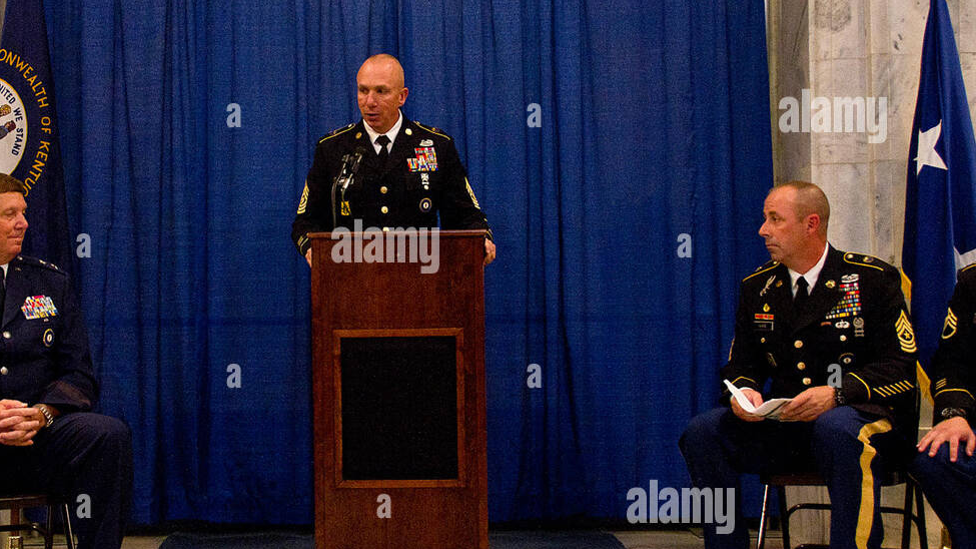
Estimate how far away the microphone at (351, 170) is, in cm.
405.5
